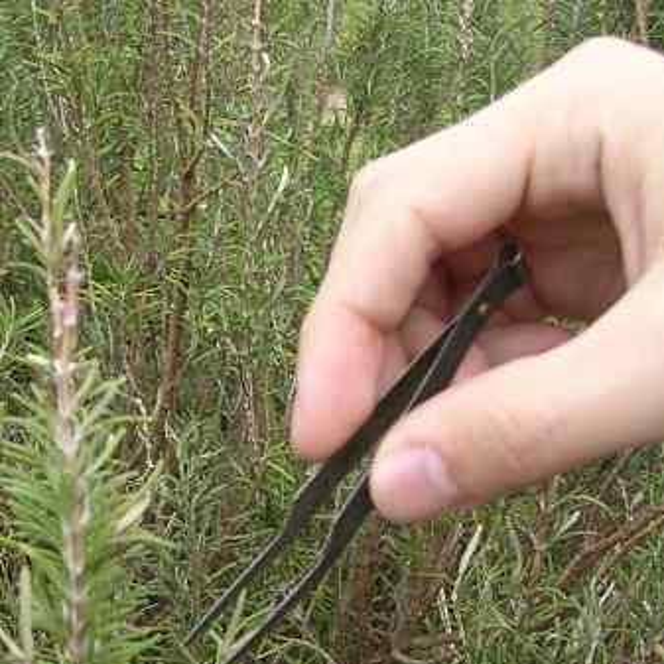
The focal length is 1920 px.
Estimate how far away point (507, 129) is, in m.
0.356
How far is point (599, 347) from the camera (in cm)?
30.1
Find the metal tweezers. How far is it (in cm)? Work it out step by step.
Pixel: (359, 444)
Endpoints: (229, 661), (517, 247)
Apparent span = √((517 − 229)² + (661 − 247)²) = 504 px
Actual span ≈ 8.9 cm
Depth = focal length × actual span ÷ apparent span = 1920 × 8.9 ÷ 504 = 33.9 cm
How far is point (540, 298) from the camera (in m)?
0.404
